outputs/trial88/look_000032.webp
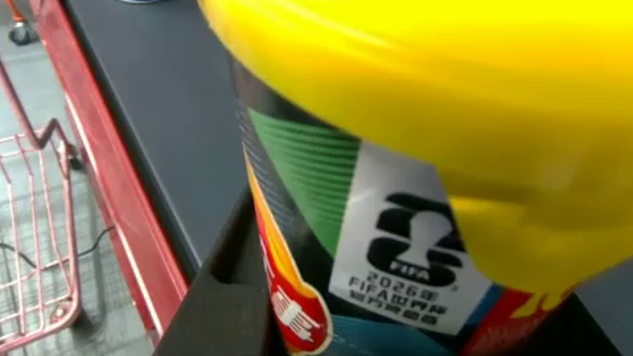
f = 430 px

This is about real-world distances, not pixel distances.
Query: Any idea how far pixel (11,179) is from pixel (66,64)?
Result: 1199 mm.
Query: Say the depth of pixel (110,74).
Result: 327 mm.
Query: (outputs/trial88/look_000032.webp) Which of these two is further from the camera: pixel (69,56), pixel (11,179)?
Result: Pixel (11,179).
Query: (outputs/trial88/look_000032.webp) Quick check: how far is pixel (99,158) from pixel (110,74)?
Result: 66 mm.
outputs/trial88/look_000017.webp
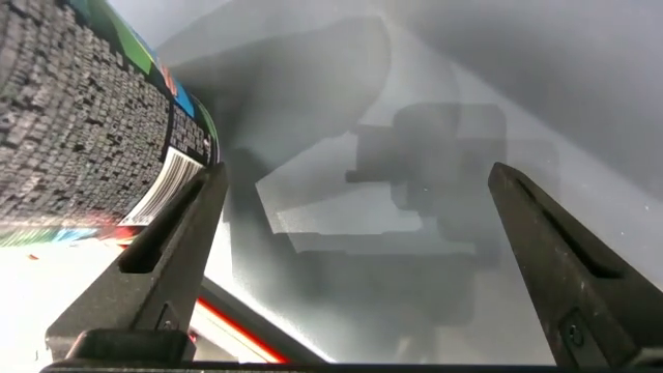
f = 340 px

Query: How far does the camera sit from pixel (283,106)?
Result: 148 mm.
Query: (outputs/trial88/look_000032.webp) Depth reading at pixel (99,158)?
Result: 308 mm.
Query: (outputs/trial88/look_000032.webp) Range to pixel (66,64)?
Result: 352 mm.
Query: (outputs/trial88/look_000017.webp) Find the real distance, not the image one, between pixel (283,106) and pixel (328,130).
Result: 22 mm.
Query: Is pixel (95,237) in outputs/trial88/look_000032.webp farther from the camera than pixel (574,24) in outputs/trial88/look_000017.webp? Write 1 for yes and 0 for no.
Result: 1
